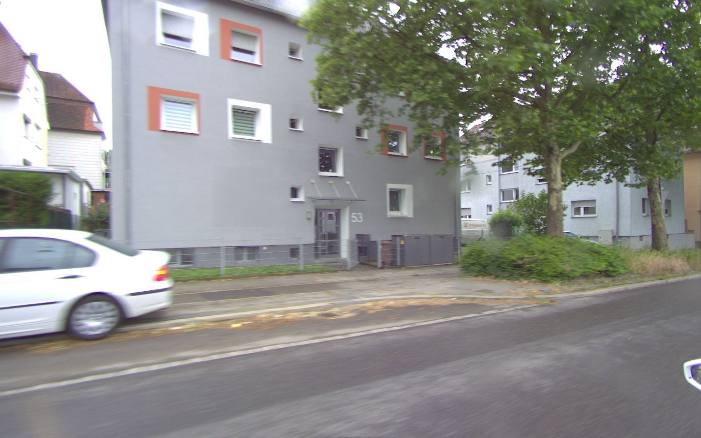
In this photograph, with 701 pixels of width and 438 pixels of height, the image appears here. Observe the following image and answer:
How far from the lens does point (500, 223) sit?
19185 mm

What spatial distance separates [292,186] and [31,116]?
2332 cm

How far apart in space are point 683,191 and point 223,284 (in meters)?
38.6

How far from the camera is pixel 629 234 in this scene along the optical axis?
23856 mm

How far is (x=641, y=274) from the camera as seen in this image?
1009 cm

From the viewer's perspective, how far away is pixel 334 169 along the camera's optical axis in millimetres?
16392

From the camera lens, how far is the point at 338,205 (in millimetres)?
16262

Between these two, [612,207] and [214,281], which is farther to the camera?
[612,207]

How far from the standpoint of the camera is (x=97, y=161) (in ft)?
114

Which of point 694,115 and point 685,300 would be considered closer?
point 685,300

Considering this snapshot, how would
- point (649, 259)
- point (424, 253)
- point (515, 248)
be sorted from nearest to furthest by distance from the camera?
point (515, 248) < point (649, 259) < point (424, 253)

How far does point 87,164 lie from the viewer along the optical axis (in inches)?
1353

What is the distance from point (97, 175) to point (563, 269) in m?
40.1

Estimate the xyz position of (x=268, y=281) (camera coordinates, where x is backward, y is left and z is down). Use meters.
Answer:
(-9.96, 2.33, 1.60)

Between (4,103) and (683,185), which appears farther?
(683,185)

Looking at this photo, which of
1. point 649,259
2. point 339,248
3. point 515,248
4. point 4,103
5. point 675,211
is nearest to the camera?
point 515,248

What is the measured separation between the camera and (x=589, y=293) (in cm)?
766

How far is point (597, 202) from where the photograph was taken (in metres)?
25.0

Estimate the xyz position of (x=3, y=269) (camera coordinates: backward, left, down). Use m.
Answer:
(-4.38, 4.26, 0.56)

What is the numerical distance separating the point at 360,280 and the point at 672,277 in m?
8.77

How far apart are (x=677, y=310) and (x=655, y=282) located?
350cm

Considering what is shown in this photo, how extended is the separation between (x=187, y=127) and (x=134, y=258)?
363 inches

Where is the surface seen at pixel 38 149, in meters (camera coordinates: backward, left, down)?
(-27.62, 24.15, -5.30)
